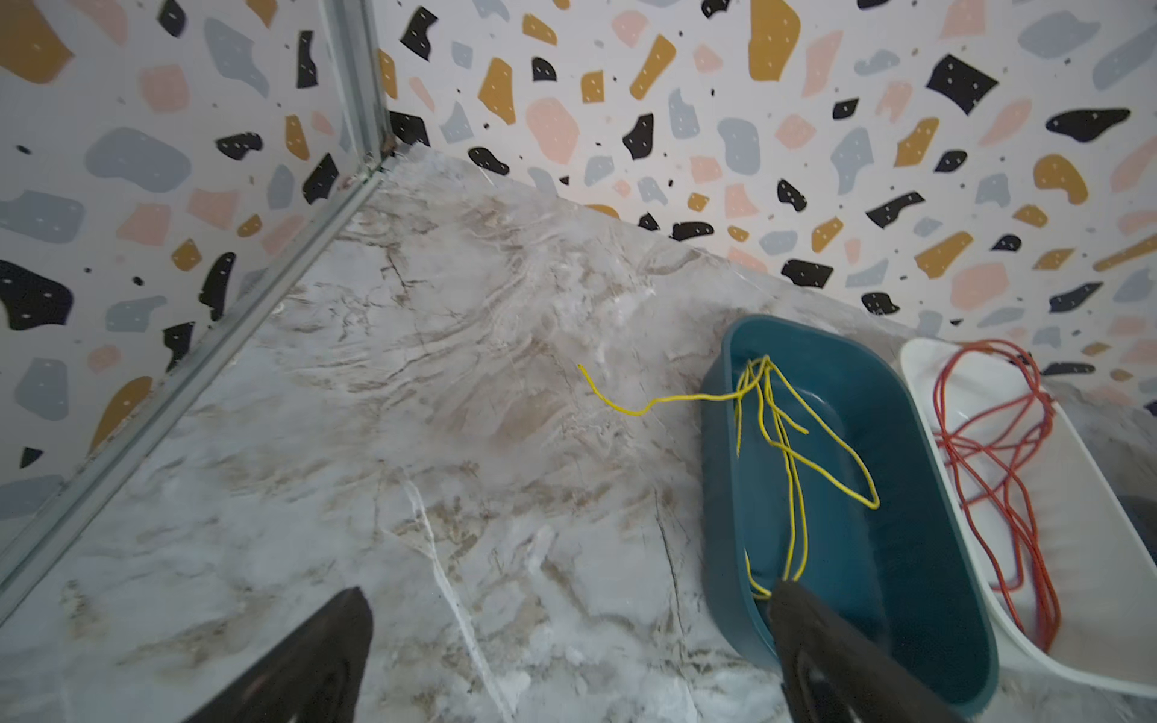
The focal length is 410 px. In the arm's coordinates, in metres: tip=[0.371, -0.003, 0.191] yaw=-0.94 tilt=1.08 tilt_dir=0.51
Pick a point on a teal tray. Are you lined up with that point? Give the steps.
Teal tray: pixel (727, 500)
Going straight down, the gripper lands at: (502, 657)
Error right in the image: about 0.127 m
Error up in the image: about 0.074 m
Image right, in the arm's axes = (cos(yaw), sin(yaw)) = (cos(-0.94), sin(-0.94)) = (0.590, -0.808)
Image up, in the arm's axes = (-sin(yaw), cos(yaw)) = (0.808, 0.590)
Move = error right * image right + error up * image up = 0.127 * (0.590, -0.808) + 0.074 * (0.808, 0.590) = (0.135, -0.059) m
New position = tip + move = (0.371, -0.003) + (0.135, -0.059) = (0.506, -0.062) m
Distance to move = sqrt(0.135^2 + (-0.059)^2) = 0.147 m
Lined up (within 0.02 m)? 0.147 >= 0.02, so no
